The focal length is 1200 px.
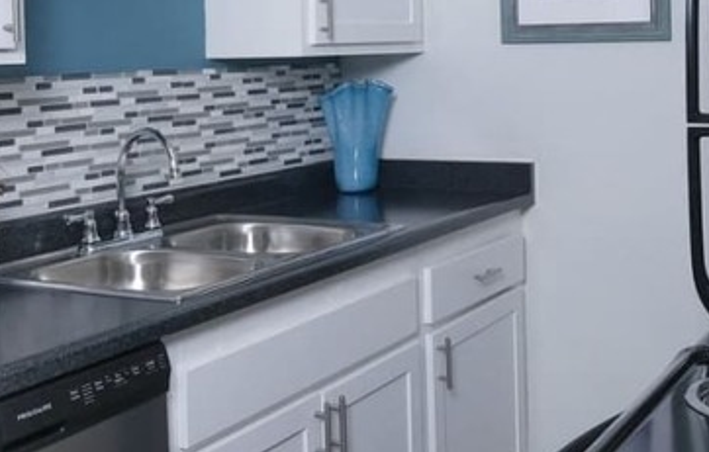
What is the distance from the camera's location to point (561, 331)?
11.1 feet

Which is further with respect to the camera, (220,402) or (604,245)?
(604,245)

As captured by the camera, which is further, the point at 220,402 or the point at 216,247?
the point at 216,247

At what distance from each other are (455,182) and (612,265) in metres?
0.50

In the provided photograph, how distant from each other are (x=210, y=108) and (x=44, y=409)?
1.54 m

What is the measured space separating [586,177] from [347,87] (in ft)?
2.37

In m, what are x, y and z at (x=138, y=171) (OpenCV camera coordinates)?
(-0.51, -0.13, 2.80)

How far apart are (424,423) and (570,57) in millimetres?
1124

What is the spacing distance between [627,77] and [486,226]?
0.56m

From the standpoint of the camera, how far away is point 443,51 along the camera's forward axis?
11.3 feet

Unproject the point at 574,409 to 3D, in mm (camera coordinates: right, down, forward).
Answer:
(622, 519, 3390)

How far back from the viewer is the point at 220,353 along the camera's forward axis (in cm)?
206

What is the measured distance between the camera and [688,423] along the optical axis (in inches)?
49.9

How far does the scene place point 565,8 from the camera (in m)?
3.25

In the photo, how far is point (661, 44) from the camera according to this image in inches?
124

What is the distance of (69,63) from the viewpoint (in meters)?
2.58

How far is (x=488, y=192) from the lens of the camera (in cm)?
338

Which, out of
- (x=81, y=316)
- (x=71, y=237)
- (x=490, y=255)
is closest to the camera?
(x=81, y=316)

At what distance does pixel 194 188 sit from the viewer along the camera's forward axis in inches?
116

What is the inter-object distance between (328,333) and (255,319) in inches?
9.4

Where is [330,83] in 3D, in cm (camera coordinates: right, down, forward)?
(-7, -43, 360)

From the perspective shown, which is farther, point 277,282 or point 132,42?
point 132,42

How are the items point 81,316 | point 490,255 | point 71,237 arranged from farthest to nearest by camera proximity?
1. point 490,255
2. point 71,237
3. point 81,316
